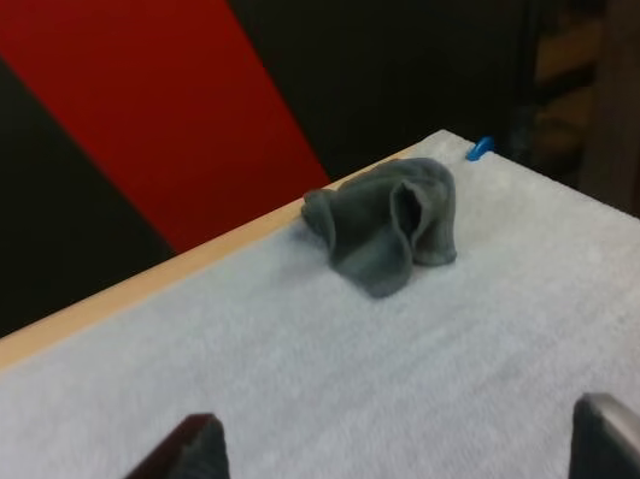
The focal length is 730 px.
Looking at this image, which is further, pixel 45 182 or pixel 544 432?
pixel 45 182

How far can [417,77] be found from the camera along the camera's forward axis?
3.925 ft

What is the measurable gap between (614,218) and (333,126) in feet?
1.74

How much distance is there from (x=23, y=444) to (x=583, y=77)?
3.279ft

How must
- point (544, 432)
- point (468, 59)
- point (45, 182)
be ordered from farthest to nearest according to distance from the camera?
point (468, 59), point (45, 182), point (544, 432)

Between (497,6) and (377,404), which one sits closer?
(377,404)

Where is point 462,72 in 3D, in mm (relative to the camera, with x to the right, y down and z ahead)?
(238, -280, 1221)

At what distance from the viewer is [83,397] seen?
1.983 feet

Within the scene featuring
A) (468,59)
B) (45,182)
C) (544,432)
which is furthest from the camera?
(468,59)

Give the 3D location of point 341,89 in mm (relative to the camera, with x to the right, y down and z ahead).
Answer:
(33, -231, 1129)

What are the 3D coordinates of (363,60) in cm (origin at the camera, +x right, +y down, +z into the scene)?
(6.6, -27.3, 111.8)

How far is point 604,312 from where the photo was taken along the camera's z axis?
634mm

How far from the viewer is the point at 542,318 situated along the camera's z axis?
2.083 ft

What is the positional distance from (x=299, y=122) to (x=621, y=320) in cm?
62.2

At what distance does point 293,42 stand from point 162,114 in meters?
0.21

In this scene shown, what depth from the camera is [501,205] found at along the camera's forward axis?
77.0 centimetres

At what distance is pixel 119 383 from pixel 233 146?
52.0cm

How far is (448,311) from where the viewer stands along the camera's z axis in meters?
0.65

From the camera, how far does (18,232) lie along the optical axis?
91.5cm

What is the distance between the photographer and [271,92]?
105.6 cm

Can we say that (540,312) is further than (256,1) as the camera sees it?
No

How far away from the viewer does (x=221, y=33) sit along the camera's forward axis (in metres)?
0.95

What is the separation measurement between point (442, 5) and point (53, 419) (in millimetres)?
831
